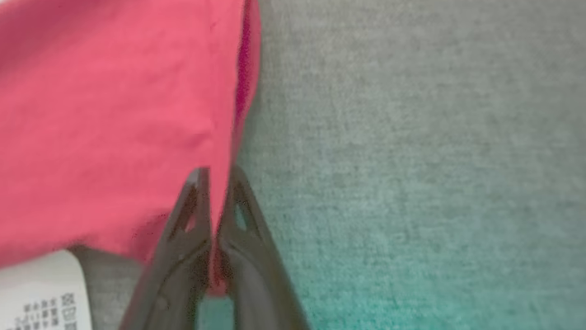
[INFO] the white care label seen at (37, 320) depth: 8.7 centimeters
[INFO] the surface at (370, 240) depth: 10.1 centimeters
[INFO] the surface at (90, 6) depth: 12.6 centimeters
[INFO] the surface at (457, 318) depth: 9.6 centimeters
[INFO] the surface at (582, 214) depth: 10.8 centimeters
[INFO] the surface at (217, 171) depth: 9.6 centimeters
